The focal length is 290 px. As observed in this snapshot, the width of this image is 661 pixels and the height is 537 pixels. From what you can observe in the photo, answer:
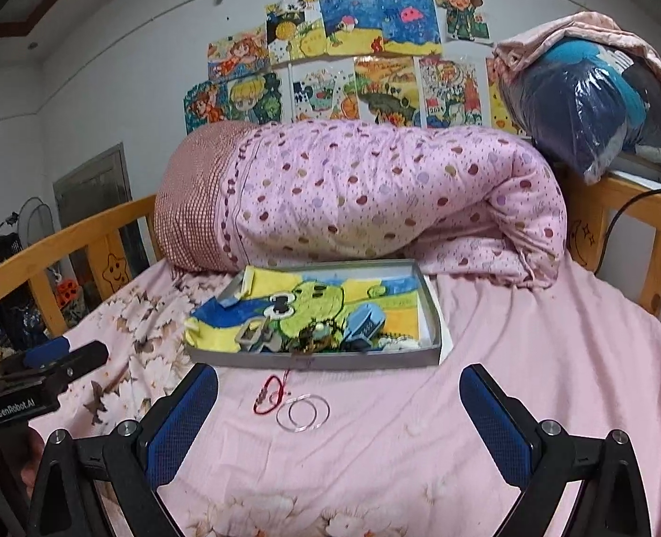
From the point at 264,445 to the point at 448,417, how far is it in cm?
18.7

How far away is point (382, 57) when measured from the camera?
96.8 cm

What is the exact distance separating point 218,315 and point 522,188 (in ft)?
1.829

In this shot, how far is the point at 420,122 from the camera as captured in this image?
106.8 centimetres

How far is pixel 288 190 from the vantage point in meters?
0.529

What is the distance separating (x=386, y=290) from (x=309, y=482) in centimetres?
35.2

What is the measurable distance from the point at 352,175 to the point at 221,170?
1.012 ft

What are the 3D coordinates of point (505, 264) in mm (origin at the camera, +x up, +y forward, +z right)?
(11, 437, 302)

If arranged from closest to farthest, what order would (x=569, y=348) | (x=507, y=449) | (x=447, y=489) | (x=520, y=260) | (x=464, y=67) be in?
1. (x=507, y=449)
2. (x=447, y=489)
3. (x=569, y=348)
4. (x=520, y=260)
5. (x=464, y=67)

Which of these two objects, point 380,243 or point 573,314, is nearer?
point 573,314

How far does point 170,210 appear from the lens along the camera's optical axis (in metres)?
0.606

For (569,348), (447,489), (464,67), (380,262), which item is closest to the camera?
(447,489)

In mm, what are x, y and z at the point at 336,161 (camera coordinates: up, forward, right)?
(204, 526, 11)

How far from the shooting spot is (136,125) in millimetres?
1164

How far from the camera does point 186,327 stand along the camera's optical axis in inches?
15.04

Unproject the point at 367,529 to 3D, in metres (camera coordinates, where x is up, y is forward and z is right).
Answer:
(-0.198, 0.153, 0.027)

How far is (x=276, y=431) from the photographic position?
26.3cm

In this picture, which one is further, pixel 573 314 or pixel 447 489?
pixel 573 314

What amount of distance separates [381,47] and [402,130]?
711 mm

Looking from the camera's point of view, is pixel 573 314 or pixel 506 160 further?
pixel 506 160

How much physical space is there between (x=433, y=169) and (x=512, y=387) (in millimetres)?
340

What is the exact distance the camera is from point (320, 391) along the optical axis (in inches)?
12.16

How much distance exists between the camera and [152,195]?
0.736 m
